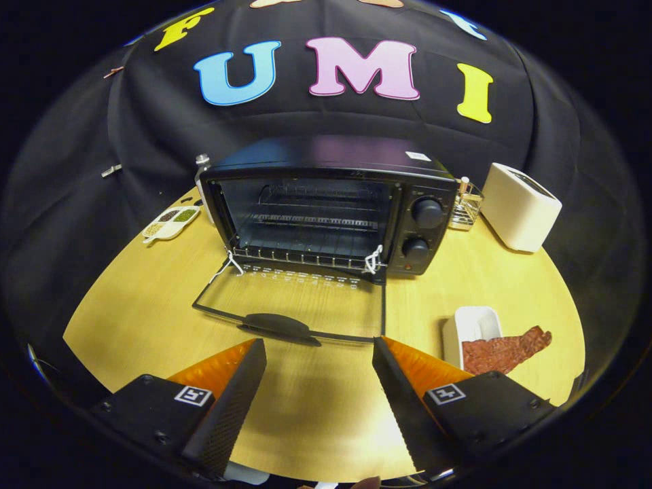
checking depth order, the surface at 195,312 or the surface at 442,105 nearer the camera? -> surface at 195,312
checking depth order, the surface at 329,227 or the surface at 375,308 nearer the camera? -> surface at 375,308
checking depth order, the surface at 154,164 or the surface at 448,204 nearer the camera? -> surface at 448,204
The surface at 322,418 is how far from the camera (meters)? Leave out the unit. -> 0.169
